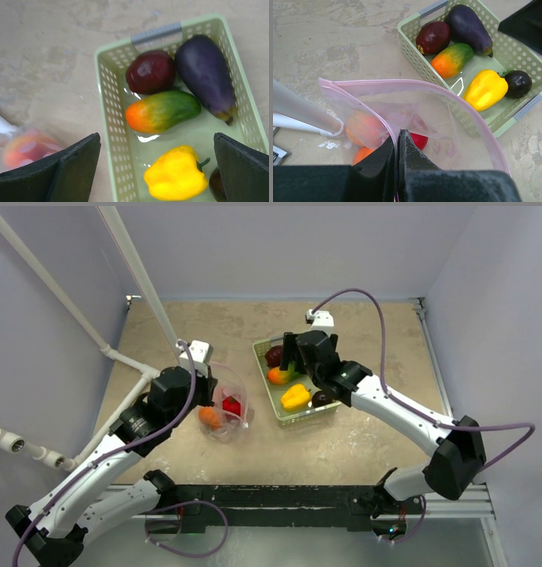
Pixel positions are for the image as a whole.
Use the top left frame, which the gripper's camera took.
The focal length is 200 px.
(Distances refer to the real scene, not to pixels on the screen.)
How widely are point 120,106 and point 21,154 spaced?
0.564 feet

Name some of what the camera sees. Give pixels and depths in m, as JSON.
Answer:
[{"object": "yellow pepper", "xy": [174, 172], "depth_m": 0.262}, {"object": "dark red fruit", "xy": [150, 71], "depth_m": 0.310}, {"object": "purple eggplant", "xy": [204, 74], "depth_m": 0.284}, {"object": "orange-green fruit", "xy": [163, 110], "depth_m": 0.301}, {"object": "dark plum", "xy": [216, 187], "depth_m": 0.257}, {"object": "pale green basket", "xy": [110, 107], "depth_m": 0.323}]

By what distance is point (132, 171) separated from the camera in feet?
1.12

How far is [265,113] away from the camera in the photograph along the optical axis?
306 millimetres

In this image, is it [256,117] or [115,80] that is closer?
[256,117]

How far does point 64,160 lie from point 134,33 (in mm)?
359

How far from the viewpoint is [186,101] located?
30.2 cm

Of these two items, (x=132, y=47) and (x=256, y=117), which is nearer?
(x=256, y=117)

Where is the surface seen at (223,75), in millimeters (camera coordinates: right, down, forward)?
(132, -38, 283)

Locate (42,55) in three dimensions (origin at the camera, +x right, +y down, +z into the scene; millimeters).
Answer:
(-202, -99, 470)

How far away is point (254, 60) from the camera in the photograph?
33.1cm

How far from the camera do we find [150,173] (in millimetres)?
287

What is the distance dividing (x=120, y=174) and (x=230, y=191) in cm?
20.8

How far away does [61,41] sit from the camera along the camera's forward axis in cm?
46.4

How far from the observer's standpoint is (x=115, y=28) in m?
0.43

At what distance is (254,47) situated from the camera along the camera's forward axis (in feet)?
1.10

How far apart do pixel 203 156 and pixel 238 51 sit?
0.20 metres

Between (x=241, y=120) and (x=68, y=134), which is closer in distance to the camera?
(x=241, y=120)
